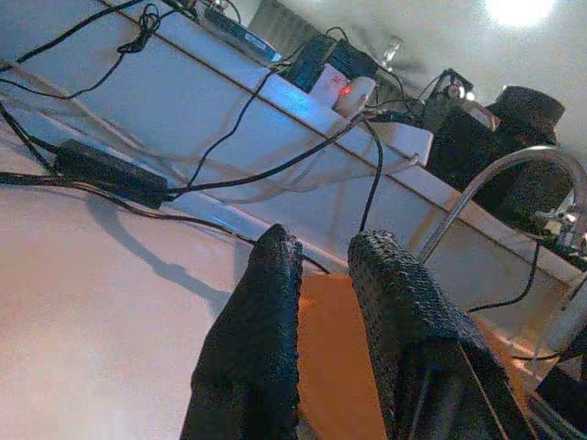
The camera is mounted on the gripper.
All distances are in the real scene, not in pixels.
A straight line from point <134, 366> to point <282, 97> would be 15 inches long.
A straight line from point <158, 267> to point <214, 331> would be 13 inches long.
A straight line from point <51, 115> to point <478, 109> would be 28 inches long.
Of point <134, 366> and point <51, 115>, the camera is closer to point <134, 366>.
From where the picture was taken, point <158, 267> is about 15 inches away.
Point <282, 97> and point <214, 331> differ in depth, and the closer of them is point <214, 331>.
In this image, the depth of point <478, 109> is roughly 28 inches.
